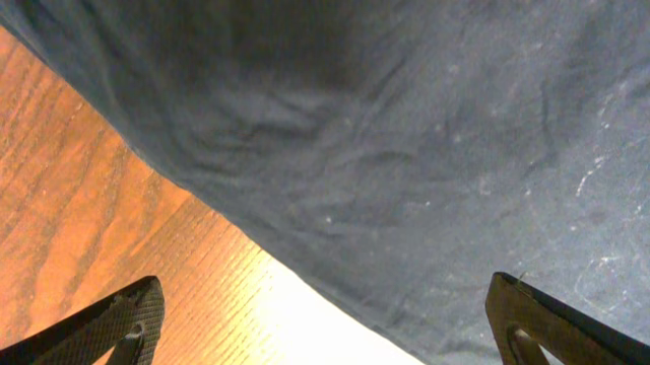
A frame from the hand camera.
What's the distance to the point at (178, 99) from the camera position?
Answer:
Along the camera's viewing axis, the point at (178, 99) is 174 millimetres out.
the depth at the point at (387, 156)?
Answer:
Along the camera's viewing axis, the point at (387, 156) is 183 millimetres out.
how far away is the point at (537, 160) from the camera in this shot
Answer:
Seen from the camera, the point at (537, 160) lies at a depth of 184 millimetres.
For this image, determine the depth of the point at (474, 102).
Answer:
The depth of the point at (474, 102) is 176 millimetres.
Camera-to-point at (56, 248) range?
Answer:
The estimated depth of the point at (56, 248) from the camera is 195 millimetres.
Could you estimate how far the point at (527, 70) is from the camera?
Answer:
In camera coordinates, the point at (527, 70) has a depth of 172 millimetres.
Depth of the point at (621, 51) from the viewer?
Answer:
From where the picture was taken, the point at (621, 51) is about 169 millimetres away.
